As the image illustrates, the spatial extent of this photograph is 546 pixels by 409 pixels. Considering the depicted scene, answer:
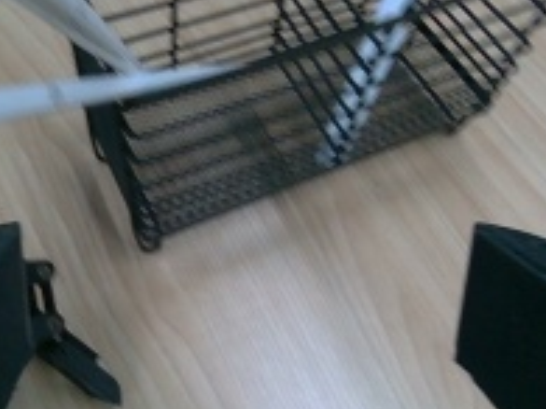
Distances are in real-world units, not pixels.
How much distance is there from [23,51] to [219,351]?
0.759ft

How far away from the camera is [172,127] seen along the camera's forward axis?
13.69 inches

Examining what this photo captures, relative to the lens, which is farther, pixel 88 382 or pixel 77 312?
pixel 77 312

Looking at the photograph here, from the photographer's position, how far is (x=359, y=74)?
0.906 ft

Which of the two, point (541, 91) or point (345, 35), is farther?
point (541, 91)

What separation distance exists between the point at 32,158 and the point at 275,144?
138mm

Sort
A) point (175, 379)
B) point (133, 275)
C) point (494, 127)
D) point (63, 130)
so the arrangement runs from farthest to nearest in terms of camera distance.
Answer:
1. point (494, 127)
2. point (63, 130)
3. point (133, 275)
4. point (175, 379)

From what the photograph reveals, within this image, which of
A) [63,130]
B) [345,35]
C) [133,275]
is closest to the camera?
[345,35]

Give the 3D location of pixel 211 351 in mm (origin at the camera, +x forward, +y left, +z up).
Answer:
(284, 29, -69)

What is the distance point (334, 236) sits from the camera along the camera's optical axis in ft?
1.06

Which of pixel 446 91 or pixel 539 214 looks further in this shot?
pixel 446 91

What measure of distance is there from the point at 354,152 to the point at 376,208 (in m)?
0.03

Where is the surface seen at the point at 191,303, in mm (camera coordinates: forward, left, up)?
(295, 40, -49)

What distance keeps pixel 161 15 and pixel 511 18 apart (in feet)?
0.75

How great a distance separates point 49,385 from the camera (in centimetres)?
26.7

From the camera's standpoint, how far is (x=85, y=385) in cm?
24.2

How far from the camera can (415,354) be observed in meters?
0.29

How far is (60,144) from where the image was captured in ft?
1.11

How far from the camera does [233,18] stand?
1.318 ft

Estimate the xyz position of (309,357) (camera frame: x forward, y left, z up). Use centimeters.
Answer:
(28.7, -1.6, -7.1)

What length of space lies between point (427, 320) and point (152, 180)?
0.514 feet

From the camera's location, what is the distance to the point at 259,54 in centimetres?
38.4

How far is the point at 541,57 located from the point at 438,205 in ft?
0.46
